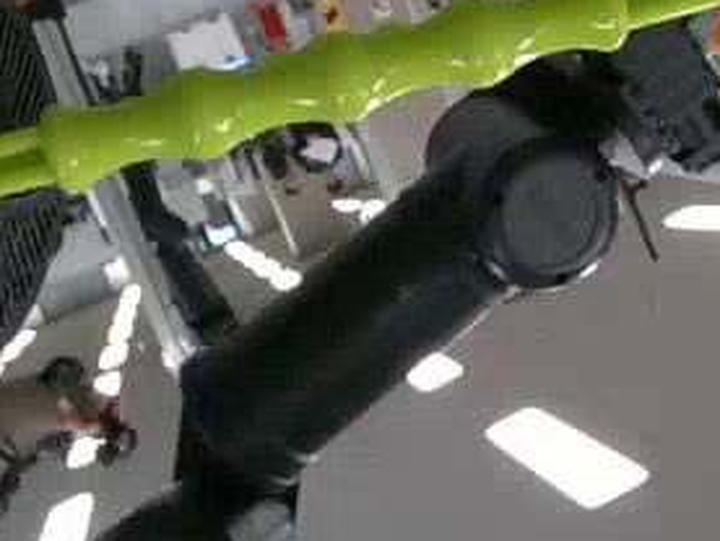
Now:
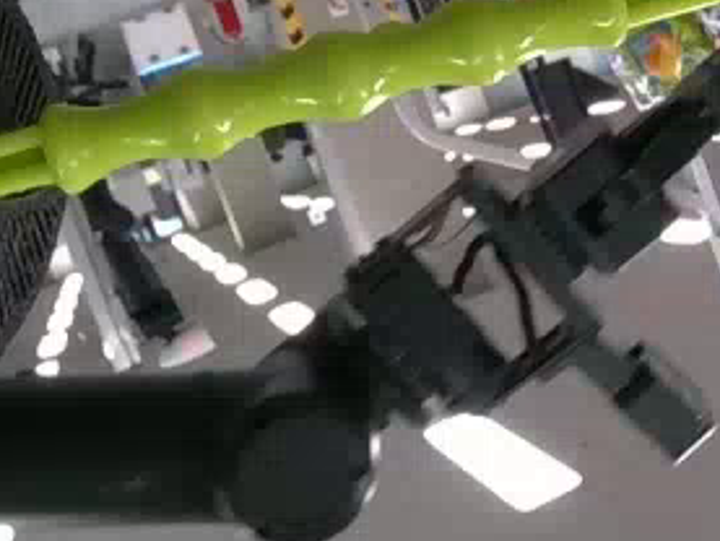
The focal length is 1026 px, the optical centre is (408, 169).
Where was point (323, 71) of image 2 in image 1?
moved
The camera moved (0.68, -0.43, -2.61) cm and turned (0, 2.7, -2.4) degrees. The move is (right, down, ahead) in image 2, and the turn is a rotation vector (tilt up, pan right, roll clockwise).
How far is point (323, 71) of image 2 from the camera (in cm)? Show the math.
In image 1: it moved, so can't triangulate
Depth by eye ≈ 15.7 cm
